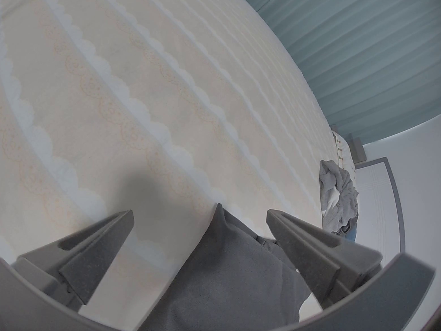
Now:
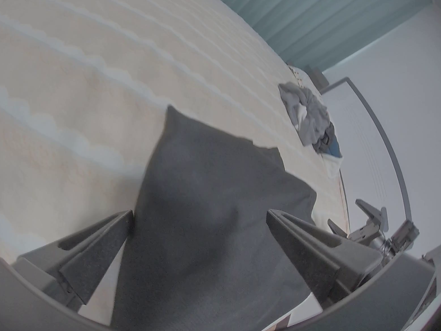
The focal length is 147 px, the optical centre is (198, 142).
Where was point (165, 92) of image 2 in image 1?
[221, 184]
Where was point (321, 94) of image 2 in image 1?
[356, 169]
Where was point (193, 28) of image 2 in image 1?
[262, 92]
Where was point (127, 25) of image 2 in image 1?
[201, 82]
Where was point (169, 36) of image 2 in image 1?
[239, 104]
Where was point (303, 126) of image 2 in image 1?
[330, 214]
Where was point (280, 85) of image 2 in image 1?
[321, 162]
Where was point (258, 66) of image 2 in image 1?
[308, 138]
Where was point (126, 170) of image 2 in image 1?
[164, 265]
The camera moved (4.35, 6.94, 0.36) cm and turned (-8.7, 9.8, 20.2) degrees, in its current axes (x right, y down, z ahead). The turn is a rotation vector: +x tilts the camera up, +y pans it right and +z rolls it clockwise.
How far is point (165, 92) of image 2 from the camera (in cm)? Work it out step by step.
Match in image 1: (221, 184)
Lens distortion: small
Corrected for the turn = (221, 184) rotated by (8.7, -9.8, -20.2) degrees = (205, 155)
Disparity in y = 155 - 92 = 63 px
Pixels from centre = 155 - 142 = 13 px
Depth = (focal length · move down - pixels from centre · move ahead) / disparity = (147 · 6.94 - 13 · 0.36) / 63 = (1020.18 - 4.68) / 63 = 1015.5 / 63 = 16.1 cm
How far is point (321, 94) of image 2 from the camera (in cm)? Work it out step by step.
Match in image 1: (356, 169)
Lens distortion: too large to triangulate
Depth ≈ 114.5 cm
